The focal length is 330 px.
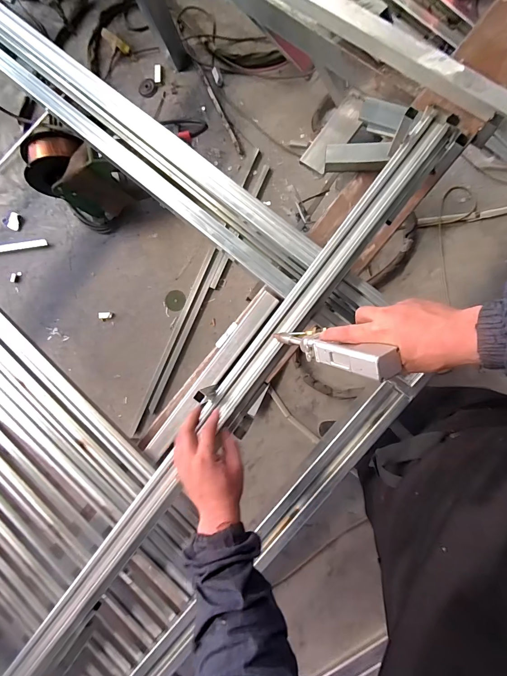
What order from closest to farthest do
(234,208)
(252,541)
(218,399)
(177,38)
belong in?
(252,541) < (218,399) < (234,208) < (177,38)

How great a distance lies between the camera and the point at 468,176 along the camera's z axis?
4.305 ft

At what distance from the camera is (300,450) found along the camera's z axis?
1432mm

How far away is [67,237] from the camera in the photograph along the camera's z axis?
1544 mm

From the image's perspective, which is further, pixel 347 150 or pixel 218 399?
pixel 347 150

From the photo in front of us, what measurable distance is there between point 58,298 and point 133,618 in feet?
4.283

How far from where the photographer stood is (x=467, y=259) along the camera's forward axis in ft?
4.239

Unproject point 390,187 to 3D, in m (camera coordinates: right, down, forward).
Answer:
(0.237, -0.260, 0.573)

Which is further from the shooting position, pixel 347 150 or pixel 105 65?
pixel 105 65

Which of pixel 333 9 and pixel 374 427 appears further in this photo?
pixel 333 9

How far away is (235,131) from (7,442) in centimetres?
141.3

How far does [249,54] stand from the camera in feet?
4.726

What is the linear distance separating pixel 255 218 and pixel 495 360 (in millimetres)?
496

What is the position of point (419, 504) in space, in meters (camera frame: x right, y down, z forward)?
(0.164, 0.165, 0.329)

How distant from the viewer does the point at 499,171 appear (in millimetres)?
1294

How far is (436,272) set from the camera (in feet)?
4.238

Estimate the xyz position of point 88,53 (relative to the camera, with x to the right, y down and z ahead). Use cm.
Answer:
(-76.6, -131.6, 153.7)

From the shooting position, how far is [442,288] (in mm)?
1291

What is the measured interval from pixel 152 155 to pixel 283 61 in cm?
110.7

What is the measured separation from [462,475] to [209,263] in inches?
50.27

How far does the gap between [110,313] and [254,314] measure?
1.034 metres

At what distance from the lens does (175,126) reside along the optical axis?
148.1 centimetres

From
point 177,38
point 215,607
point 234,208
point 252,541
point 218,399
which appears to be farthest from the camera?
point 177,38
